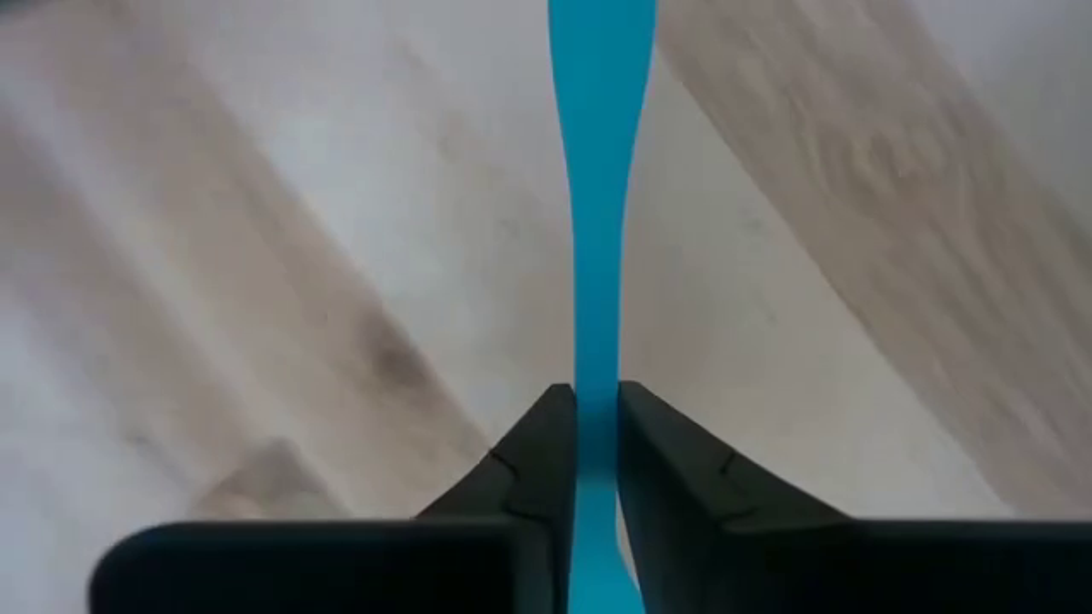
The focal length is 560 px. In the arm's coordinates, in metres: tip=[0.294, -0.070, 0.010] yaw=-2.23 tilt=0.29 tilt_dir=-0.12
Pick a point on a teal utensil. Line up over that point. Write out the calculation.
Teal utensil: pixel (596, 256)
Going straight down, the gripper lands at: (607, 381)
Offset right in the image ~ 0.000 m
Offset up in the image ~ 0.030 m
Image right, in the arm's axes = (cos(yaw), sin(yaw)) = (cos(-2.23), sin(-2.23)) = (-0.612, -0.790)
Image up, in the arm's axes = (-sin(yaw), cos(yaw)) = (0.790, -0.612)
Move = offset right * image right + offset up * image up = 0.000 * (-0.612, -0.790) + 0.030 * (0.790, -0.612) = (0.024, -0.018) m
Target = tip + move = (0.294, -0.070) + (0.024, -0.018) = (0.318, -0.088) m
Length of the move = sqrt(0.024**2 + (-0.018)**2) = 0.030 m
Lined up before the move (within 0.02 m)? 0.030 >= 0.02, so no
